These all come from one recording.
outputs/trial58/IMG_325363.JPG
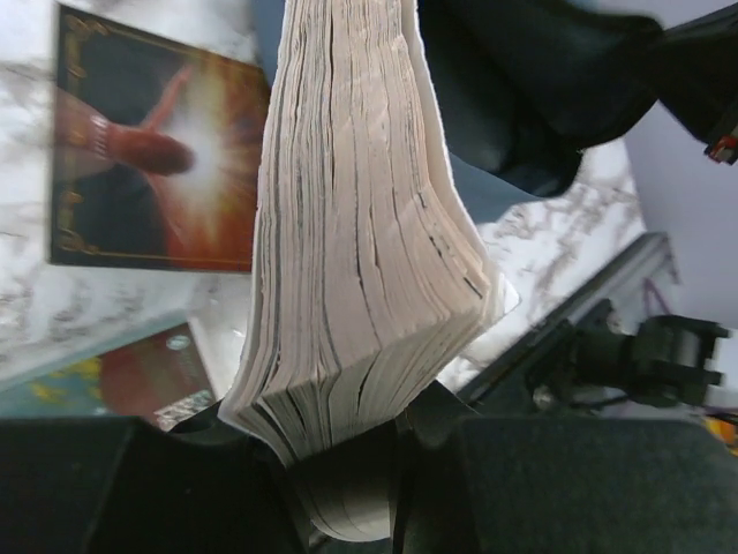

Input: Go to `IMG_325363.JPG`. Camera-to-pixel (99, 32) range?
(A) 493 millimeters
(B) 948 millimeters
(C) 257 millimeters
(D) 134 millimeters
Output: (C) 257 millimeters
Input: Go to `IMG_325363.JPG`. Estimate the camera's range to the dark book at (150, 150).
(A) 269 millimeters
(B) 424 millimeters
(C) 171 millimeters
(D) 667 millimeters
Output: (A) 269 millimeters
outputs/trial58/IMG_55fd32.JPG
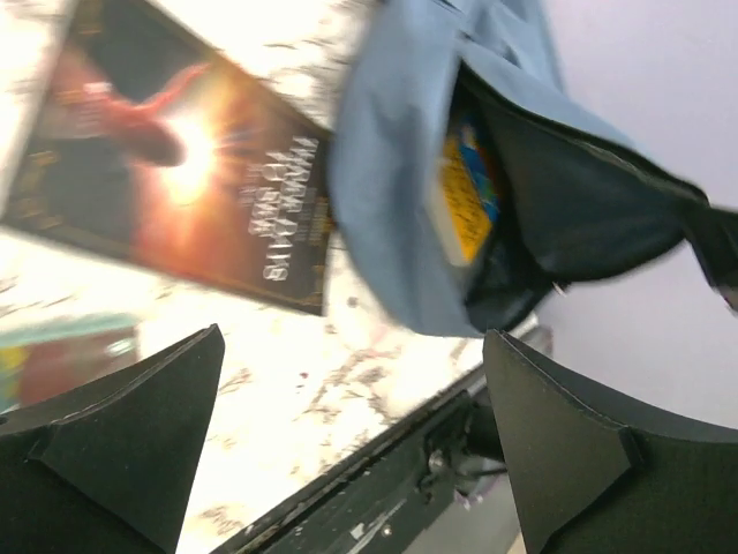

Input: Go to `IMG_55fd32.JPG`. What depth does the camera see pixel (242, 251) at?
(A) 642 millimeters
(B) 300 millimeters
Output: (B) 300 millimeters
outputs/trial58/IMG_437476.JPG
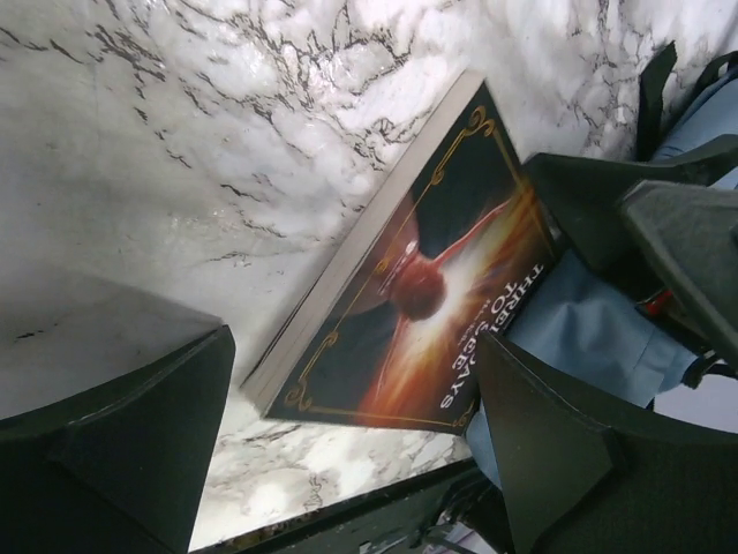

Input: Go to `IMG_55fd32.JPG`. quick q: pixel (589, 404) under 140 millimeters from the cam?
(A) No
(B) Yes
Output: (B) Yes
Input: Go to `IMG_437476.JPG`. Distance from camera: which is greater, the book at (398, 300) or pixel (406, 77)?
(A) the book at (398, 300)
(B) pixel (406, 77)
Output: (A) the book at (398, 300)
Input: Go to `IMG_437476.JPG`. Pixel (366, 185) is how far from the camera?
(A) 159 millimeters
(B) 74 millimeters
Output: (A) 159 millimeters
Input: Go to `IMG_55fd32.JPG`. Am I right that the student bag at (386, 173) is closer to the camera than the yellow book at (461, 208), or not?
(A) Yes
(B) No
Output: (A) Yes
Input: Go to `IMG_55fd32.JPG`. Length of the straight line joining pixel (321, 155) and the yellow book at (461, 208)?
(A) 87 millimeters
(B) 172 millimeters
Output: (B) 172 millimeters
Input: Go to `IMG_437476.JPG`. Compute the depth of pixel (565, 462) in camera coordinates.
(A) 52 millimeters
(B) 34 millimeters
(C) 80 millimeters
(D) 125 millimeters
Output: (C) 80 millimeters
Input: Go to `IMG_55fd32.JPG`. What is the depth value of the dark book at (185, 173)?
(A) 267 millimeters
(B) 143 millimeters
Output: (A) 267 millimeters
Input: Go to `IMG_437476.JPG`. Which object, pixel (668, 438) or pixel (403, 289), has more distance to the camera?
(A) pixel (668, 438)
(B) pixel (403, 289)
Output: (B) pixel (403, 289)
